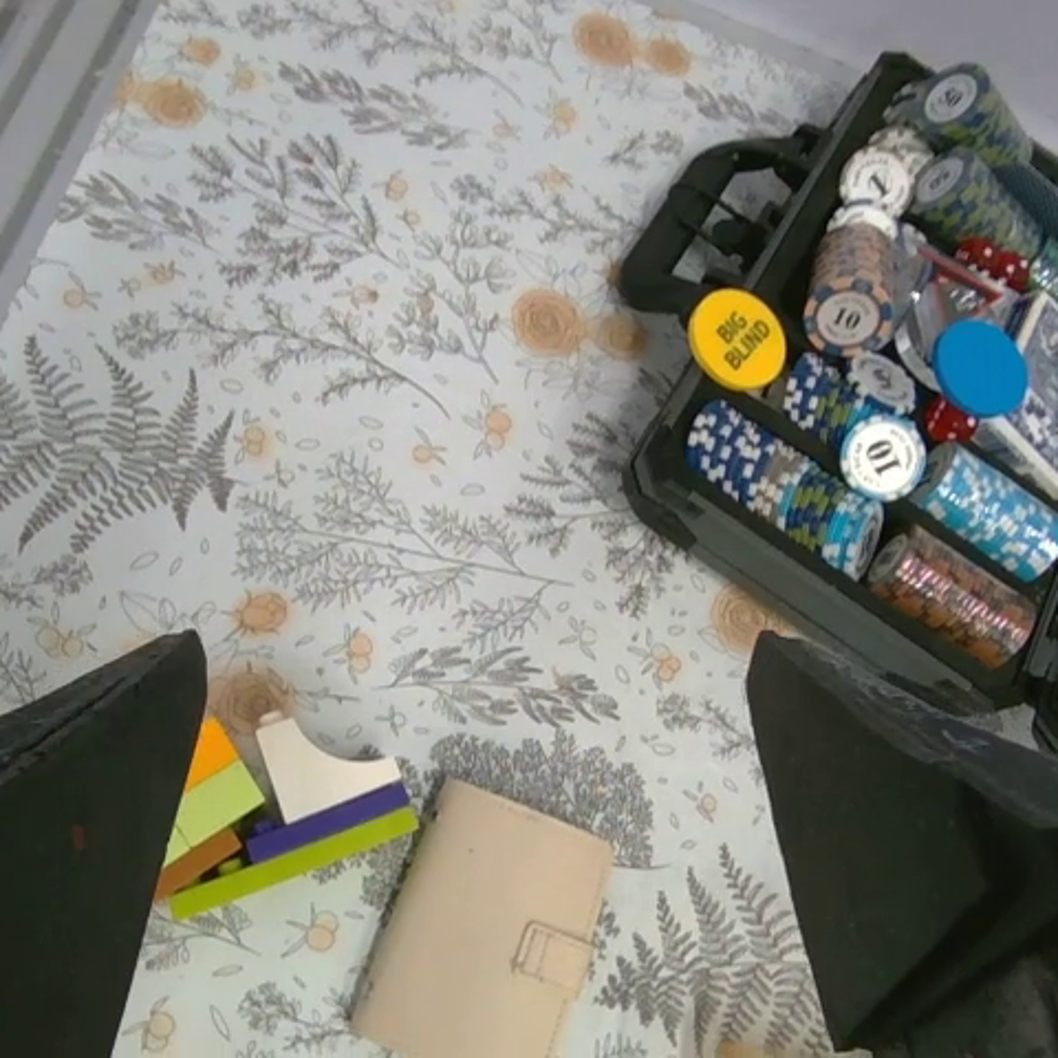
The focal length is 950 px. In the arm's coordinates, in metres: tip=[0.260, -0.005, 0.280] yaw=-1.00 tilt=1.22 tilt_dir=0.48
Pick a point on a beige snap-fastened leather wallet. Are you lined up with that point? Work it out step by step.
Beige snap-fastened leather wallet: pixel (481, 959)
Spot straight below the gripper: (347, 782)
Offset right in the picture: about 0.058 m
Offset up in the picture: about -0.067 m
Picture right, in the arm's axes = (cos(yaw), sin(yaw)) = (cos(-1.00), sin(-1.00)) = (0.540, -0.841)
Picture up, in the arm's axes = (-sin(yaw), cos(yaw)) = (0.841, 0.540)
Move = offset right * picture right + offset up * picture up = 0.058 * (0.540, -0.841) + (-0.067) * (0.841, 0.540) = (-0.025, -0.085) m
New position = tip + move = (0.260, -0.005) + (-0.025, -0.085) = (0.235, -0.090) m
Distance to move = sqrt((-0.025)^2 + (-0.085)^2) = 0.089 m
Lined up (within 0.02 m)? 0.089 >= 0.02, so no
